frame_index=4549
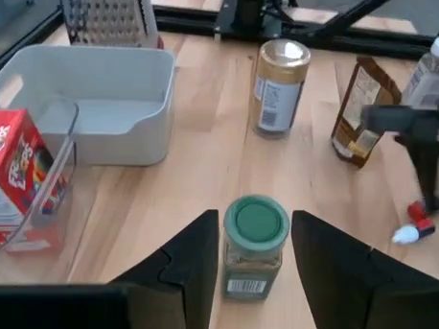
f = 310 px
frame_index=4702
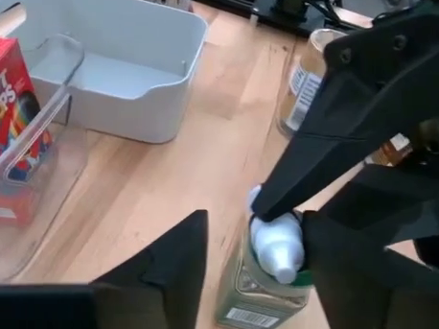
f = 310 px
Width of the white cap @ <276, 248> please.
1.5 cm
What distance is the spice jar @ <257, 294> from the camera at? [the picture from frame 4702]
16.4 cm
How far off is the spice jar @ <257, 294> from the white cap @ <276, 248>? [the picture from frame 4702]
7.9 cm
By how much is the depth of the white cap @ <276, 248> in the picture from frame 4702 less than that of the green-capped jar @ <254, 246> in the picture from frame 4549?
10.2 cm
